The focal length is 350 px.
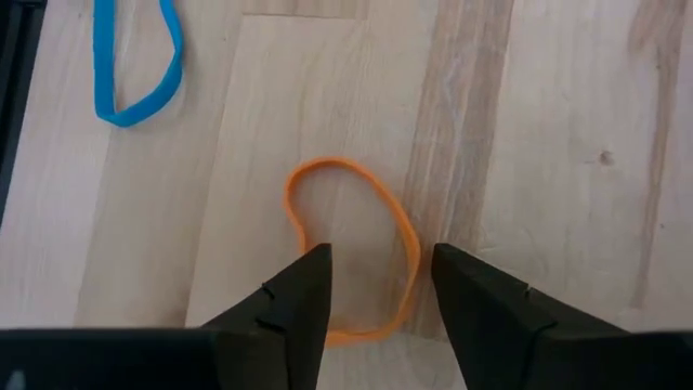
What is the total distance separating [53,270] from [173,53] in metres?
0.093

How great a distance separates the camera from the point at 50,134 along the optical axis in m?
0.134

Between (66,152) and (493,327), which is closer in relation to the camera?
(493,327)

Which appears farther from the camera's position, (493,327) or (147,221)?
(147,221)

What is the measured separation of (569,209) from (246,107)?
10.6 centimetres

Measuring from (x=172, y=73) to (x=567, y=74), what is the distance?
0.129m

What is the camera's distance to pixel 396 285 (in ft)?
0.354

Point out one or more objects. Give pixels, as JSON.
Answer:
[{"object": "orange rubber band", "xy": [354, 248]}, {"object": "blue band", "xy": [135, 59]}]

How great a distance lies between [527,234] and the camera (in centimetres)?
10.2

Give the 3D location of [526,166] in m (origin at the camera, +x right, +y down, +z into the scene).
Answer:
(0.053, -0.009, 0.103)

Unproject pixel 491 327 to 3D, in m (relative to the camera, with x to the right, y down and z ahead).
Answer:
(0.030, 0.027, 0.072)

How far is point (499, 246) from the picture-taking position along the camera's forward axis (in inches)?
4.07

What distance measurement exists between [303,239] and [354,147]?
34 millimetres

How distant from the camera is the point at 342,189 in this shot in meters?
0.113

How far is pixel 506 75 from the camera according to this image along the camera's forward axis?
0.105 meters

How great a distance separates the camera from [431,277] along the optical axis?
0.107 metres

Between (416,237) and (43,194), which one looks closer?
(416,237)

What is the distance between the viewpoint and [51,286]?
0.131 m
